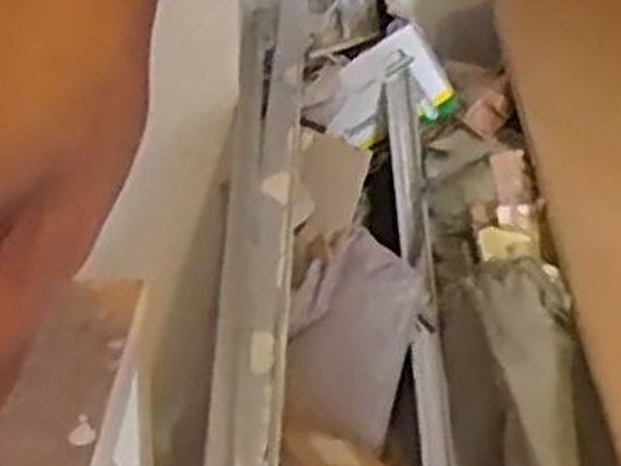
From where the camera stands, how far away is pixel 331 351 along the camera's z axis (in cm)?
166.3

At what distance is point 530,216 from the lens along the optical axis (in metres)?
1.627

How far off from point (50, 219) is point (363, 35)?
1849 mm

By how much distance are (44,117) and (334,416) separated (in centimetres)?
145.2

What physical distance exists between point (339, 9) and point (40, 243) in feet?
6.236

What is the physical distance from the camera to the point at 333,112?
6.020 ft

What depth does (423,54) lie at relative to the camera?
1.859 metres

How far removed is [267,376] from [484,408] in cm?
56.7

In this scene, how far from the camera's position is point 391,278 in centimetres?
171.4

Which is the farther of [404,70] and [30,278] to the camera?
[404,70]

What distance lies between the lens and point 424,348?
5.686 ft

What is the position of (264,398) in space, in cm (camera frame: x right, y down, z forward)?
(-6.1, 20.4, 124.1)

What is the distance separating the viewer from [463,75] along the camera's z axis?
1.989 meters

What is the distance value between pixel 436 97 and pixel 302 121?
27.0 cm

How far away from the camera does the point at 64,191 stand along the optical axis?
214 mm

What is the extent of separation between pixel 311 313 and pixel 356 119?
0.398m

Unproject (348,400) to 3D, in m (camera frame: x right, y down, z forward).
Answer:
(0.054, 0.267, 1.637)

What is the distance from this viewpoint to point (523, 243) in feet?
5.231

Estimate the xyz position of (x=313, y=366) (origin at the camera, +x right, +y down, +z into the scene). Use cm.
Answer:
(-0.2, 21.7, 164.6)
